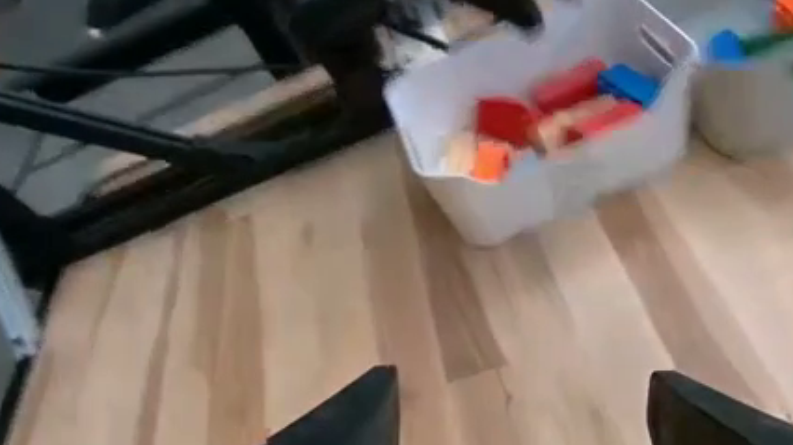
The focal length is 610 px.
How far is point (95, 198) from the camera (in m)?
0.62
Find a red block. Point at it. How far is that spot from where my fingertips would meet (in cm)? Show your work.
Where the fingertips would meet: pixel (529, 394), depth ≈ 10.9 cm
Red block: pixel (568, 88), depth ≈ 48.1 cm
Ahead = object depth - fingertip depth = 48.1 - 10.9 = 37.2 cm
Right of the fingertips ≈ 6.7 cm
Down from the fingertips ≈ -18.0 cm
Distance = √(ahead² + right² + down²) = √(37.2² + 6.7² + (-18.0)²) = 41.9 cm
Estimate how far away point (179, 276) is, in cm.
54.1
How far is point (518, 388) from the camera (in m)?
0.37
